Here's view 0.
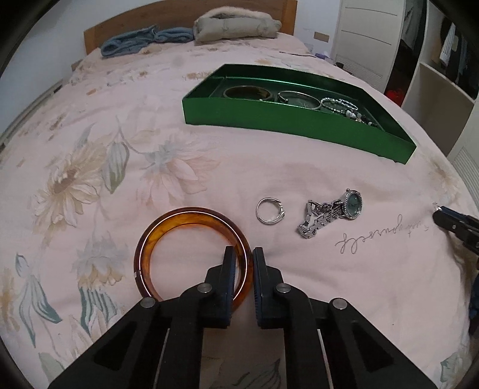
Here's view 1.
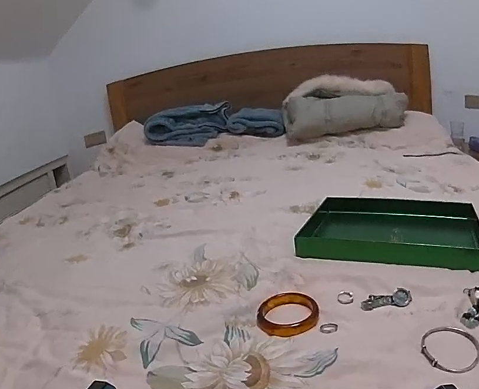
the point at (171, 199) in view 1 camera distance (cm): 100.5
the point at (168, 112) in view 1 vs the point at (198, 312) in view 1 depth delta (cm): 130.9
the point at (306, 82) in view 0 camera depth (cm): 29.9
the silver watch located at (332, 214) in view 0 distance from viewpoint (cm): 12.7
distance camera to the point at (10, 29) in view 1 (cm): 158.1
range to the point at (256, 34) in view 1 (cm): 190.5
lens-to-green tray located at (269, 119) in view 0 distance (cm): 17.6
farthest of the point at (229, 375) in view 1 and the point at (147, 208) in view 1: point at (147, 208) in view 1
